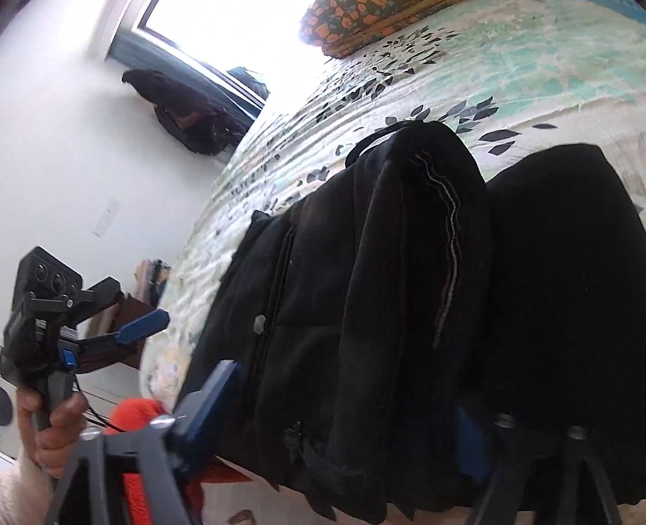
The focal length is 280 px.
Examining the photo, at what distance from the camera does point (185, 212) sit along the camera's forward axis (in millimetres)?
2220

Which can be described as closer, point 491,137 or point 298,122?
point 491,137

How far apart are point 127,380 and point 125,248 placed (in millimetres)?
984

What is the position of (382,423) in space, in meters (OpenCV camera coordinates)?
(0.020, 0.054, 0.081)

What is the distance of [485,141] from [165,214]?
2403mm

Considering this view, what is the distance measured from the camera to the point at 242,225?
50.3 centimetres

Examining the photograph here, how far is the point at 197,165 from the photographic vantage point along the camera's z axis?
2.393 m

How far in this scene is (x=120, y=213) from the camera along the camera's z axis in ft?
5.855

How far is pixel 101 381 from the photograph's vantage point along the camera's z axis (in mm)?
1307

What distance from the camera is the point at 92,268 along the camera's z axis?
5.095ft

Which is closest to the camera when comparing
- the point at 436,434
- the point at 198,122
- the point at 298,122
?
the point at 436,434

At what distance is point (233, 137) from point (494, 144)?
2.615 m

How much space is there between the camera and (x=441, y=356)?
9.0cm

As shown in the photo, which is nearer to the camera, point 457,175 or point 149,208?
point 457,175

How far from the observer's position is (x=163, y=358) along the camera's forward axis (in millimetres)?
481

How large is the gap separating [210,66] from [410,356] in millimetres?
3347

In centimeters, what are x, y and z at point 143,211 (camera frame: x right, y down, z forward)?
(-147.8, -45.6, 193.2)

